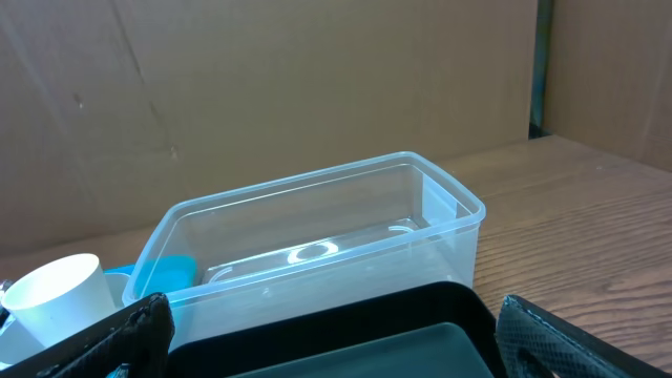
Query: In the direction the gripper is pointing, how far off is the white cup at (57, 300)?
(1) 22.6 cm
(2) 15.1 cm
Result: (2) 15.1 cm
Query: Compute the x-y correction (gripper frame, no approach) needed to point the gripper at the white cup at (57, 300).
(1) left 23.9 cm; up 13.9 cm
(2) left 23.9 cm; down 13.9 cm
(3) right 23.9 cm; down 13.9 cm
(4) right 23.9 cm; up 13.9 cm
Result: (2) left 23.9 cm; down 13.9 cm
